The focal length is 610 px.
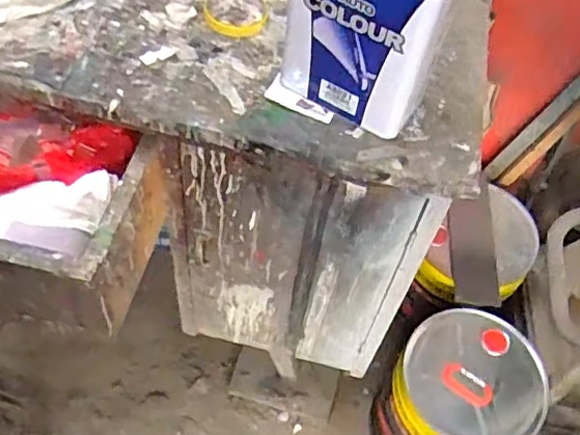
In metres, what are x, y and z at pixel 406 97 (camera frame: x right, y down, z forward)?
(0.133, -0.138, 0.695)

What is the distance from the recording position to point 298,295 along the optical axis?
3.393 feet

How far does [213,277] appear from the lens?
3.472 feet

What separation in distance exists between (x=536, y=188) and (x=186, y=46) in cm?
92.9

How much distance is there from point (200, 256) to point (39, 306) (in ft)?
0.902

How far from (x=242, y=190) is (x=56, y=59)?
0.277m

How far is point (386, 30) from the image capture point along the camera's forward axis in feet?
2.007

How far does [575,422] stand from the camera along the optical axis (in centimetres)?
123.0

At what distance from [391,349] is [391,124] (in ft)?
2.718

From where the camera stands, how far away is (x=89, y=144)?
0.839 metres

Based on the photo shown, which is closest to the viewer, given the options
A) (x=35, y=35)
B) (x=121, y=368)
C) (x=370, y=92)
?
(x=370, y=92)

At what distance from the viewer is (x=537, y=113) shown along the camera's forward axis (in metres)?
1.173

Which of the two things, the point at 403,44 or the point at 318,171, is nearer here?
the point at 403,44

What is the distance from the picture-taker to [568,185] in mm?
1344

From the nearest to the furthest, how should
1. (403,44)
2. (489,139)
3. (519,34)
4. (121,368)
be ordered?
(403,44) → (519,34) → (489,139) → (121,368)

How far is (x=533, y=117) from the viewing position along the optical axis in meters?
1.183

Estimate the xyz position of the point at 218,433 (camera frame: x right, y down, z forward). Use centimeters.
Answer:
(-15.7, 47.6, 135.9)

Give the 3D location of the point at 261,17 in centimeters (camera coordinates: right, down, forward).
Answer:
(-3.8, -27.5, 84.2)

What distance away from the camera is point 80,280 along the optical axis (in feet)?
2.199

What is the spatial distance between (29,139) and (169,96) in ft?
0.642

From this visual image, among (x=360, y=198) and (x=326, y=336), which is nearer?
(x=360, y=198)

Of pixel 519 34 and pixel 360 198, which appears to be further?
pixel 519 34

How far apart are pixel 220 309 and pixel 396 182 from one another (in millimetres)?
537
